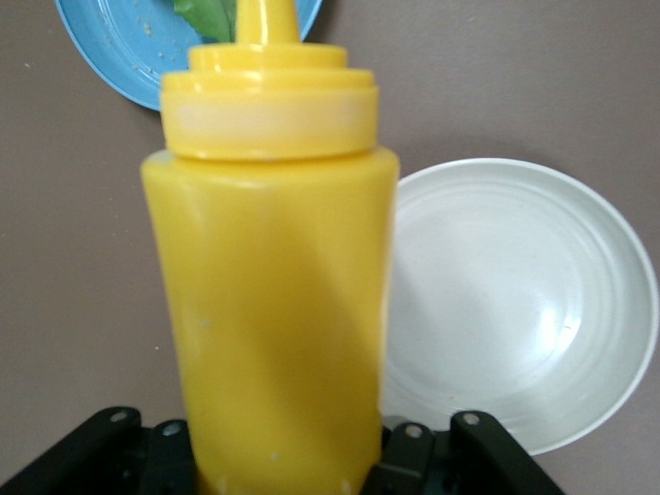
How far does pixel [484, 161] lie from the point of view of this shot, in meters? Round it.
0.23m from the camera.
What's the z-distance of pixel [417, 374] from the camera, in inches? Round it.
Looks like 11in.
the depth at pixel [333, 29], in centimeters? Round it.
Around 26cm.
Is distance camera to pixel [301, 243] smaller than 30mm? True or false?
False.
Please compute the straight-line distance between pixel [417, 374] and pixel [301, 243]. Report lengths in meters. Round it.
Roughly 0.25m.
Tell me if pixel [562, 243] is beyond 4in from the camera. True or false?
True.
